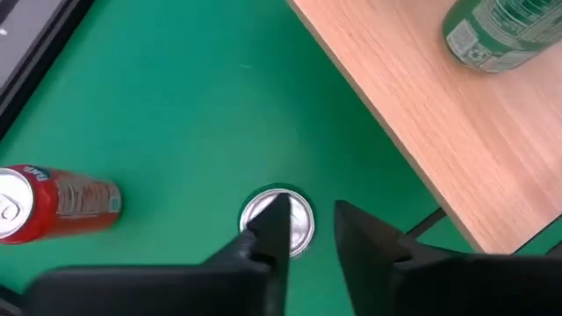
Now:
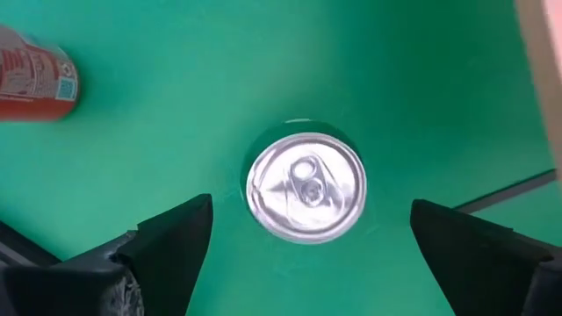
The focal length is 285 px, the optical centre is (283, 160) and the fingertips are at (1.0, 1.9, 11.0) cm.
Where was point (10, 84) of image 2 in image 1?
[87, 207]
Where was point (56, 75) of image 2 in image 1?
[109, 196]
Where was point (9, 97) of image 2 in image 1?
[86, 215]
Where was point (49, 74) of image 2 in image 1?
[105, 196]
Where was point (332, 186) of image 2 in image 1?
[294, 221]
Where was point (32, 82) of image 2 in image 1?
[97, 203]
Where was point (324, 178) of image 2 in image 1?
[292, 219]
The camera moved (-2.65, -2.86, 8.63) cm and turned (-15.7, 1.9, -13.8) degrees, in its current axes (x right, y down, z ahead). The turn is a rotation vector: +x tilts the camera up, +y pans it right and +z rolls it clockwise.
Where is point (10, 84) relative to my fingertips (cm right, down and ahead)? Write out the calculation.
Same point in image 1: (87, 207)
Lens distortion: small
Corrected for the turn = (87, 207) rotated by (15.7, -1.9, 13.8) degrees = (73, 78)
Parallax in x = 73 − 10 = 63 px
Pixels from centre = 73 − 283 = -210 px
Depth = (focal length × move right − pixels from centre × move ahead) / parallax = (285 × (-2.65) − (-210) × 8.63) / 63 = (-755.25 − (-1812.3)) / 63 = 1057.05 / 63 = 16.8 cm
Right of the camera ≈ -16.3 cm
Down from the camera ≈ -4.5 cm
From the fingertips = (right, down, depth) − fingertips = (-16.3, -4.5, 16.8) − (1.0, 1.9, 11.0) = (-17.3, -6.4, 5.8) cm
Between the fingers? no
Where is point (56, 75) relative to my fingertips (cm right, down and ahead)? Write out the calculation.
Same point in image 1: (109, 196)
Lens distortion: small
Corrected for the turn = (109, 196) rotated by (15.7, -1.9, 13.8) degrees = (97, 72)
Parallax in x = 97 − 56 = 41 px
Pixels from centre = 97 − 283 = -186 px
Depth = (focal length × move right − pixels from centre × move ahead) / parallax = (285 × (-2.65) − (-186) × 8.63) / 41 = (-755.25 − (-1605.18)) / 41 = 849.93 / 41 = 20.7 cm
Right of the camera ≈ -16.7 cm
Down from the camera ≈ -6.2 cm
From the fingertips = (right, down, depth) − fingertips = (-16.7, -6.2, 20.7) − (1.0, 1.9, 11.0) = (-17.7, -8.1, 9.7) cm
Between the fingers? no
